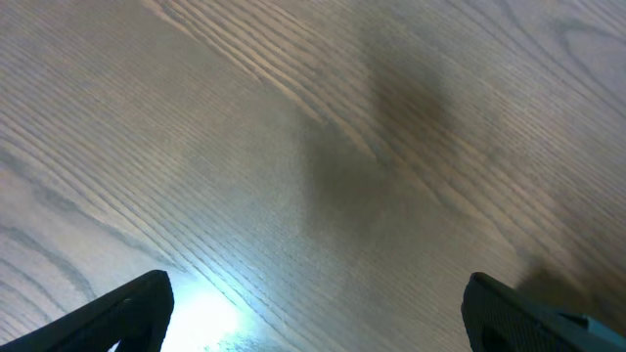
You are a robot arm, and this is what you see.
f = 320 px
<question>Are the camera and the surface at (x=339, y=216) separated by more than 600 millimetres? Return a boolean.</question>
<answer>False</answer>
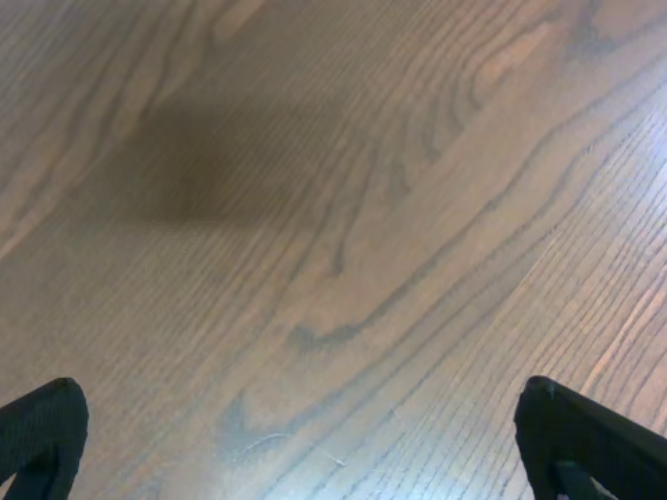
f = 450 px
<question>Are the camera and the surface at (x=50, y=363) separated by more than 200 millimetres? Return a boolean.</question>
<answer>True</answer>
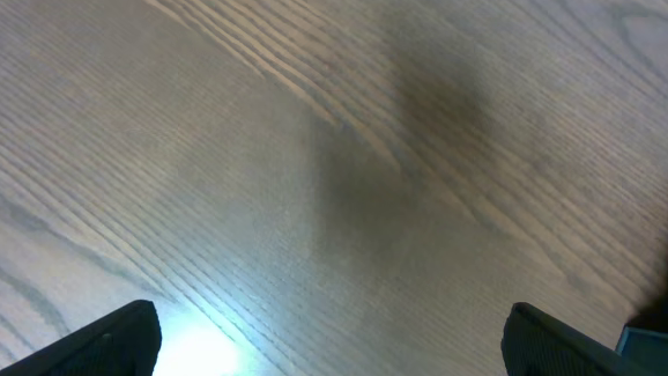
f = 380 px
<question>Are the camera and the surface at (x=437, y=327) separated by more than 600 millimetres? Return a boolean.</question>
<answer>False</answer>
